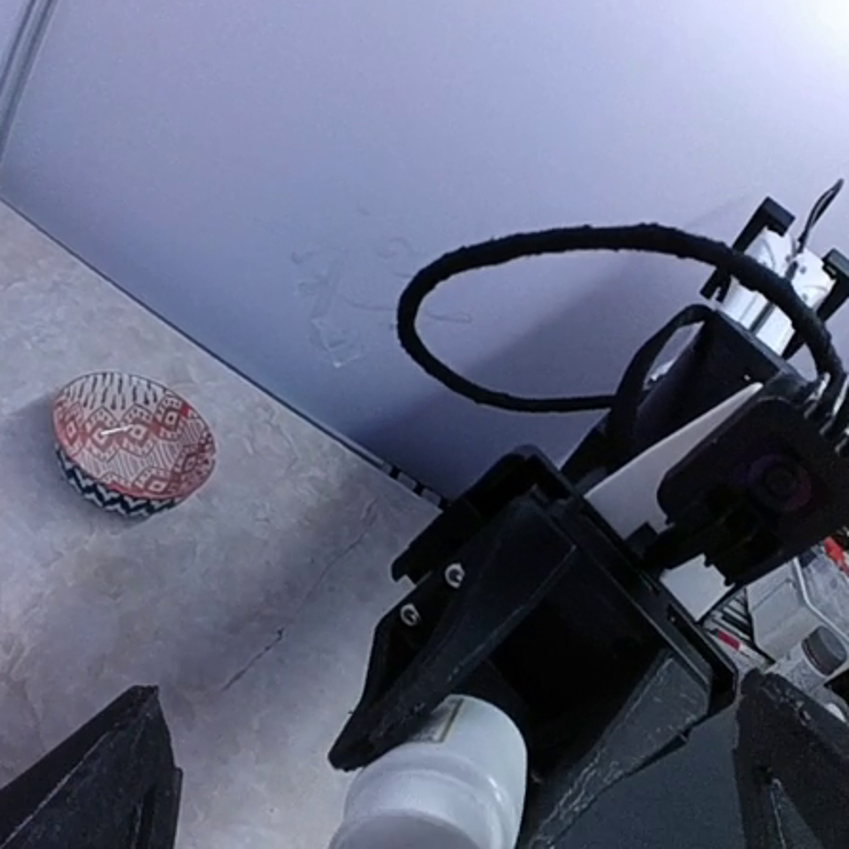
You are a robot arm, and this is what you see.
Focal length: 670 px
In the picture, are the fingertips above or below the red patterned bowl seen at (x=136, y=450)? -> In the picture, the fingertips are below the red patterned bowl seen at (x=136, y=450).
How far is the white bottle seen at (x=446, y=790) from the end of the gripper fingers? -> The white bottle seen at (x=446, y=790) lies roughly 17 mm from the fingertips.
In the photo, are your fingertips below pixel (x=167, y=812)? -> No.
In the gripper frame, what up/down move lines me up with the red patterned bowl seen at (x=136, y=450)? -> The TCP, moving up or down in the gripper's own frame to center on the red patterned bowl seen at (x=136, y=450), needs to go 151 mm down.
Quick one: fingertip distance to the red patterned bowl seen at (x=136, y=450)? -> The separation between the fingertips and the red patterned bowl seen at (x=136, y=450) measures 428 mm.
